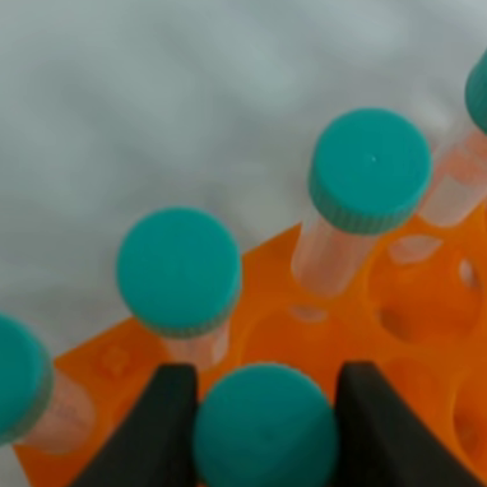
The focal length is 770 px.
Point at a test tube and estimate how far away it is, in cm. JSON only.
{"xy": [265, 440], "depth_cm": 10.8}
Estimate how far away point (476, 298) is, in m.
0.189
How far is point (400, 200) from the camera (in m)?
0.135
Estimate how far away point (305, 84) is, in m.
0.251
